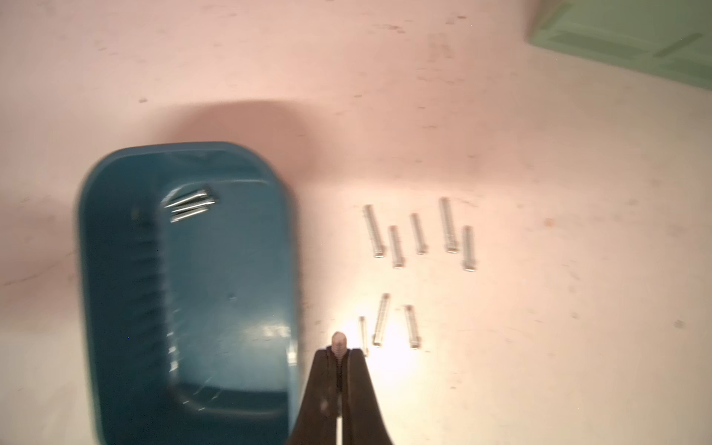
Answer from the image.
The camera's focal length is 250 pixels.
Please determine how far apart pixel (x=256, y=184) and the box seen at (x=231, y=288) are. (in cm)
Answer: 9.7 cm
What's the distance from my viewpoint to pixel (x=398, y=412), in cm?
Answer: 23.3 cm
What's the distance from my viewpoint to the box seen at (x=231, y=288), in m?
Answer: 0.242 m
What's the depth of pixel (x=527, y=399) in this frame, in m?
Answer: 0.222 m
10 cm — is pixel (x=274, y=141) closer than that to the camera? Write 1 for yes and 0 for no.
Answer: 0
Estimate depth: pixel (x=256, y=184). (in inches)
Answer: 9.2 in
